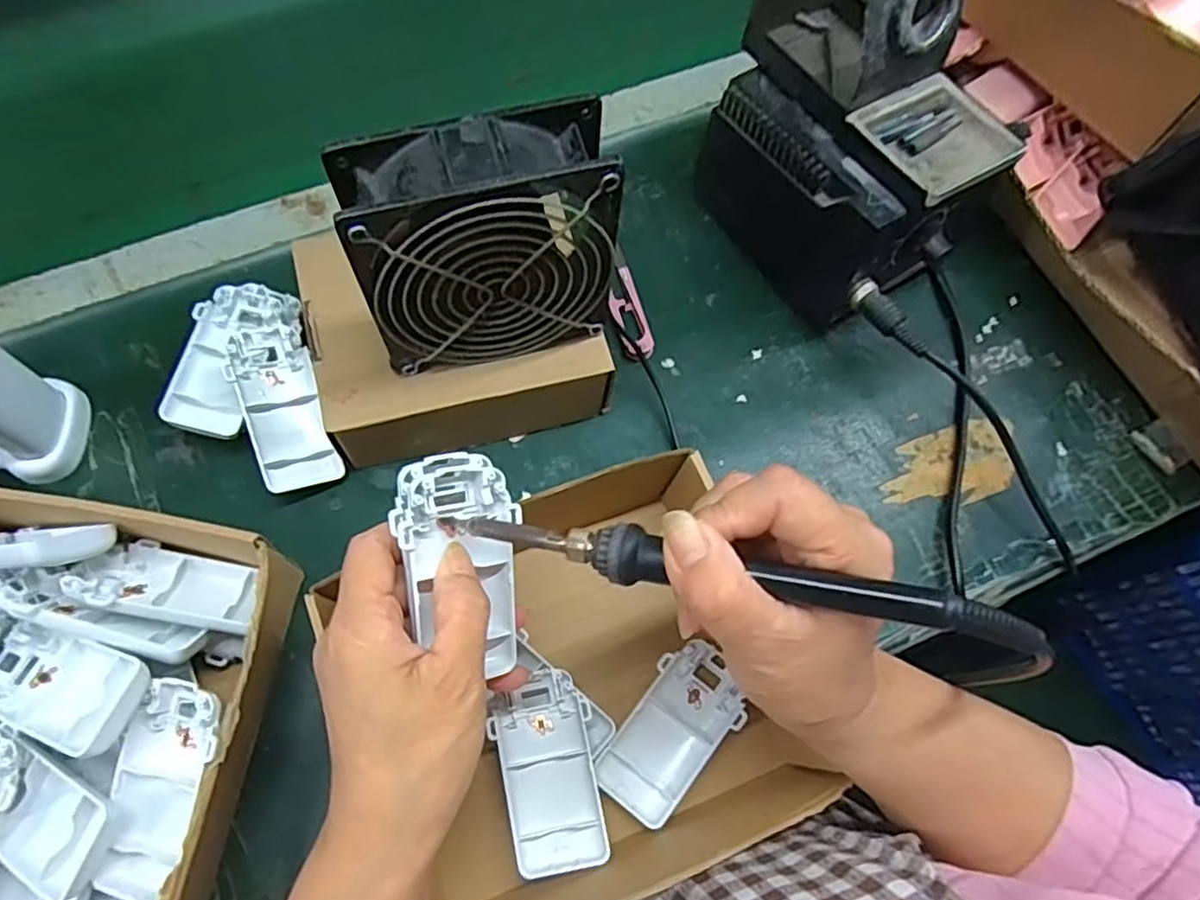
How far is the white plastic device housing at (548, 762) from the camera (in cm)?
34.2
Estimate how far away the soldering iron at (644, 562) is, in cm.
24.6
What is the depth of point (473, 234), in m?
0.31
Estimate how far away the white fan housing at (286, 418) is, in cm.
40.4
